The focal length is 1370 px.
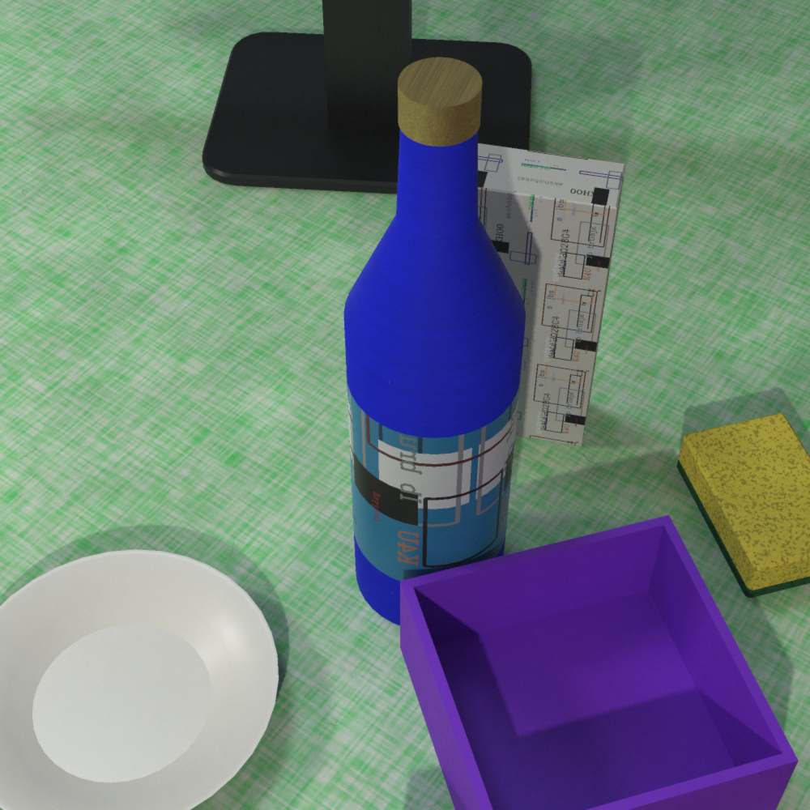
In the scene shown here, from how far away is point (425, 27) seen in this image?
104.1 centimetres

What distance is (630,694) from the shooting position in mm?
661

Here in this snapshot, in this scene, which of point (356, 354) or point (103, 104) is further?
point (103, 104)

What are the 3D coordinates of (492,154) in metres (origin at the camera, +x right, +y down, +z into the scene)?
(0.042, -0.121, 0.664)

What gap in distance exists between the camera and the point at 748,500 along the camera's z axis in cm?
70.8

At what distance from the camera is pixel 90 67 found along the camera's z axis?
3.303ft

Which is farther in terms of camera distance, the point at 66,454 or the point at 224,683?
the point at 66,454

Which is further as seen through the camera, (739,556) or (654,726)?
(739,556)

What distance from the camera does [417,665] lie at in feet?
2.102

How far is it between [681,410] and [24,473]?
0.370 metres

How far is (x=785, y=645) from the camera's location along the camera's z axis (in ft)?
2.240

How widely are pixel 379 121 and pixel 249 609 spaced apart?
15.61 inches

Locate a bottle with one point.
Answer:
[432, 355]

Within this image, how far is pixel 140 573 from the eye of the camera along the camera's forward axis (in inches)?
27.21

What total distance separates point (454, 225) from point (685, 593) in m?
0.234

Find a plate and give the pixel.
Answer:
(130, 684)

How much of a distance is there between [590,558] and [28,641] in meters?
0.276

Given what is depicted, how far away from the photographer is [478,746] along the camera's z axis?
25.30 inches

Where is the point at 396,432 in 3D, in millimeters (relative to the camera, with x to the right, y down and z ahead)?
(-4, 11, 578)
